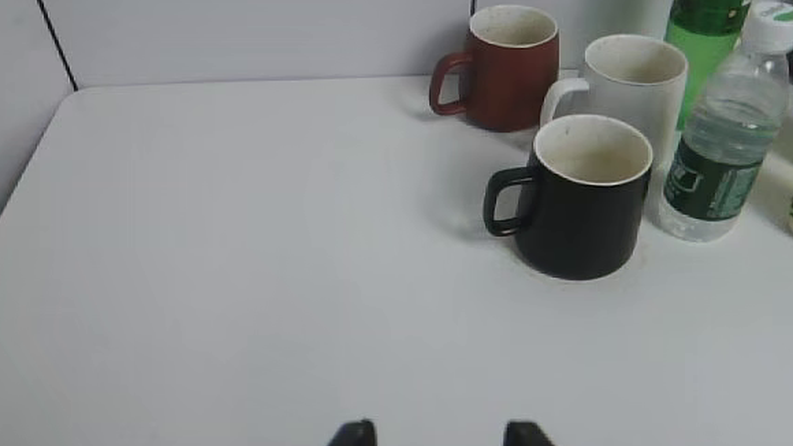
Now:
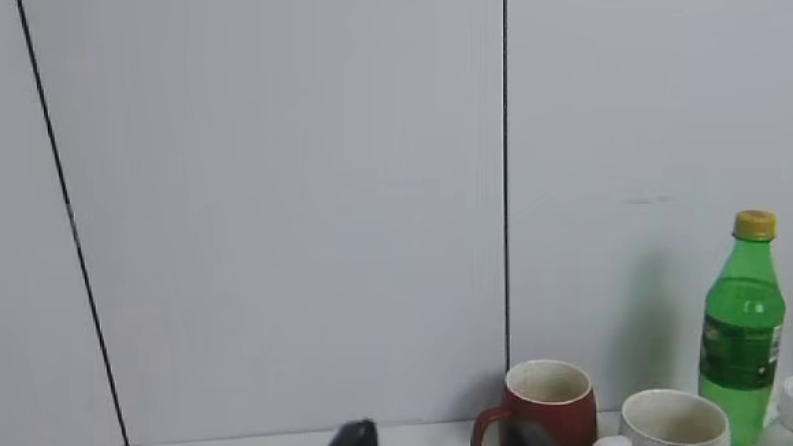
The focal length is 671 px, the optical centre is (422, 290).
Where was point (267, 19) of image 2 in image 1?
out of view
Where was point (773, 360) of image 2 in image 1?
[746, 3]
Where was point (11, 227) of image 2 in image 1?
out of view
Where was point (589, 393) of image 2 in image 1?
[555, 37]
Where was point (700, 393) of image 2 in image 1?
[666, 38]
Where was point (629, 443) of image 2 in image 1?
[587, 86]
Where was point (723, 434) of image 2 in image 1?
[681, 75]
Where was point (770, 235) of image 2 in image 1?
out of view
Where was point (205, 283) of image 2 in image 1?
out of view
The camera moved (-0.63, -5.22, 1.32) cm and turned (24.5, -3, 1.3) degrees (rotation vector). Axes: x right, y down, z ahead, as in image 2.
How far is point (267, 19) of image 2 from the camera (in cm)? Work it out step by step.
Match in image 1: out of view, so can't triangulate
Depth ≈ 55.8 cm
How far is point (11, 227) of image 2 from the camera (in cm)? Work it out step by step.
Match in image 1: out of view, so can't triangulate
Depth ≈ 52.9 cm
